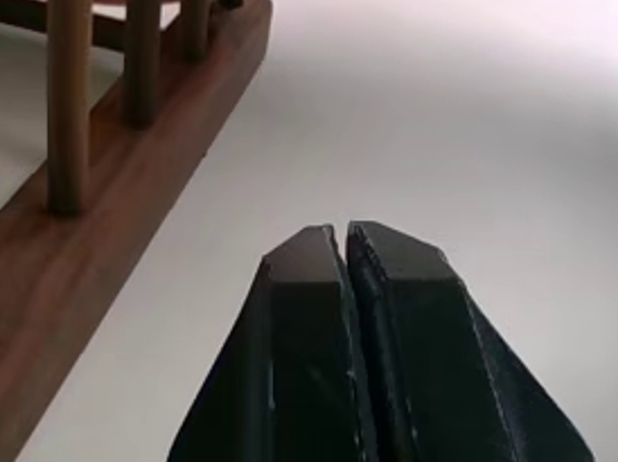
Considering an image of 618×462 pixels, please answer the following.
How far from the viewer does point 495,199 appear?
24.5cm

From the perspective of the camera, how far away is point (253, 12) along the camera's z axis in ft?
0.885

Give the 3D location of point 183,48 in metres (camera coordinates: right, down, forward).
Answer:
(-0.034, -0.050, 0.238)

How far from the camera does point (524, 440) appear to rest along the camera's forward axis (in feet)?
0.226

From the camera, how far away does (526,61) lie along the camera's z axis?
1.034 feet

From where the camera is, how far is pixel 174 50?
0.790ft

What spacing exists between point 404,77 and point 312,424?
234mm

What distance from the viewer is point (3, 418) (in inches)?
5.74

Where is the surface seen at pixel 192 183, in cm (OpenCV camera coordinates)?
(-3.0, -1.2, 22.7)

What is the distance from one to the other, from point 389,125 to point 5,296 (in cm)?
13.8

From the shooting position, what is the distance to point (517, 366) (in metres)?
0.076

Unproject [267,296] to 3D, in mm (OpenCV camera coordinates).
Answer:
(-4, 6, 81)

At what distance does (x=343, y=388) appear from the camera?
0.070m

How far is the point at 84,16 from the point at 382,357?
0.106 metres

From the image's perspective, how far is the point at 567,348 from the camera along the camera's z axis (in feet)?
0.669

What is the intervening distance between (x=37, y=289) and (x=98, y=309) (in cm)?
1.9
